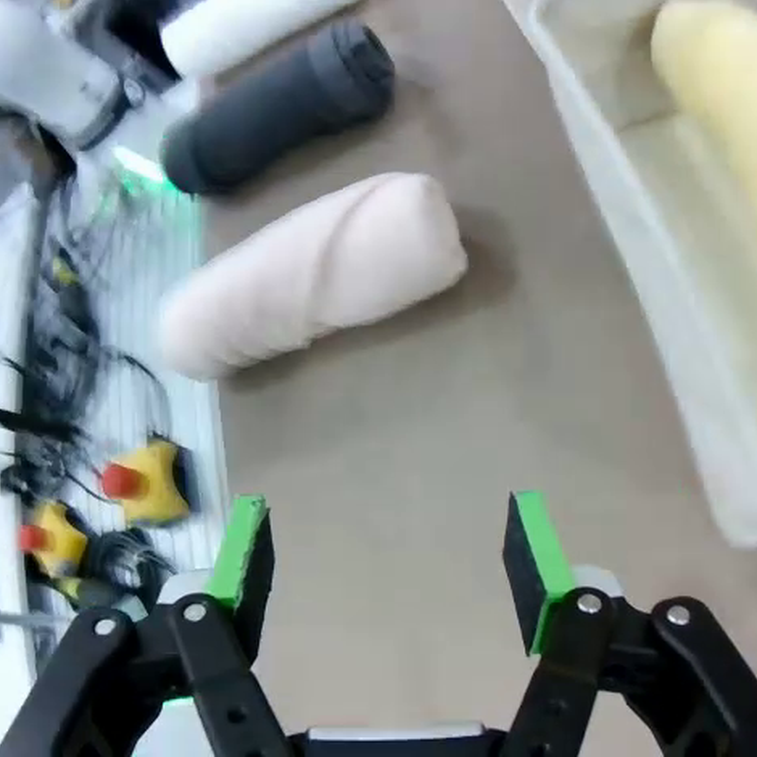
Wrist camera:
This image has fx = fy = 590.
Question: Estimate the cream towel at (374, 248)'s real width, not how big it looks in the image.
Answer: 0.078 m

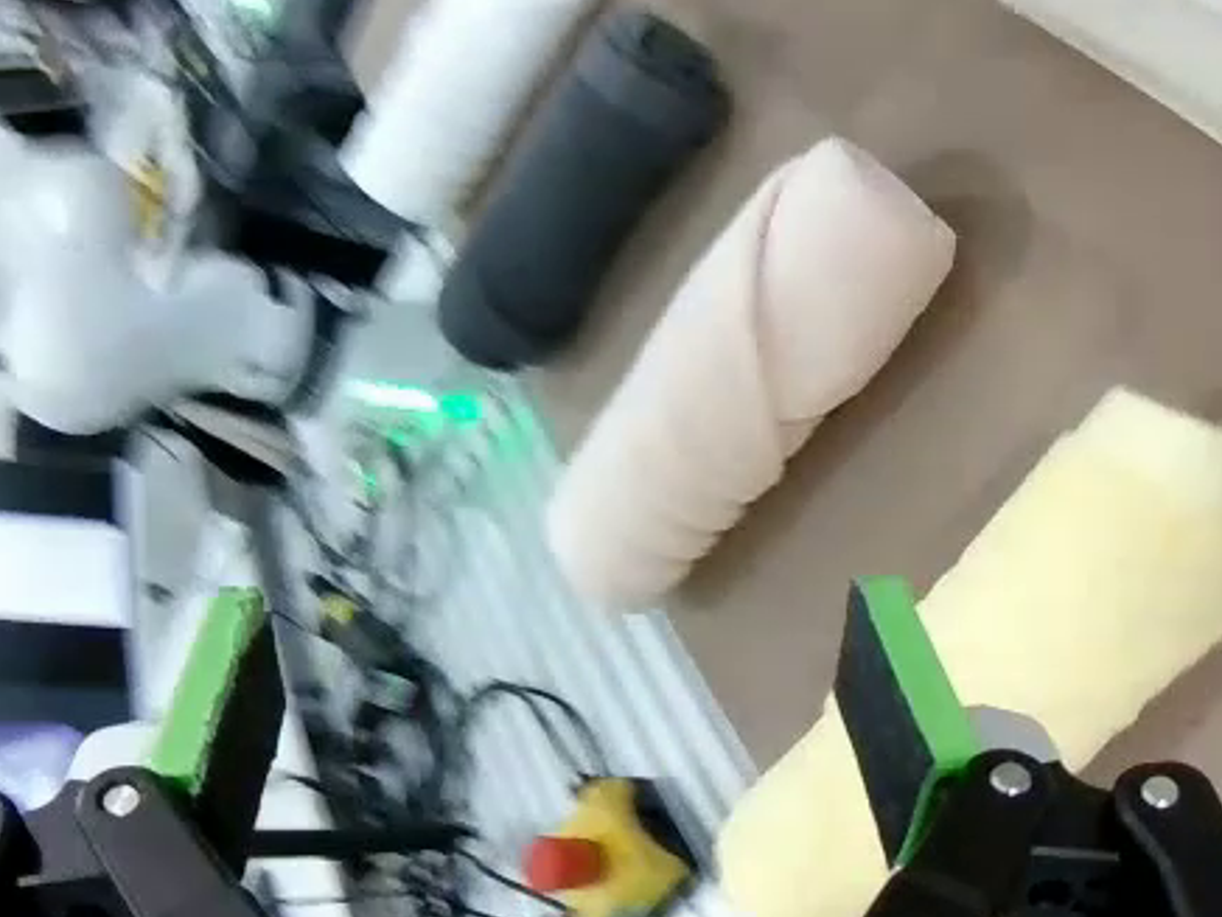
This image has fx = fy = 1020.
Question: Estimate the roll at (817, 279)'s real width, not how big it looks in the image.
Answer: 0.074 m

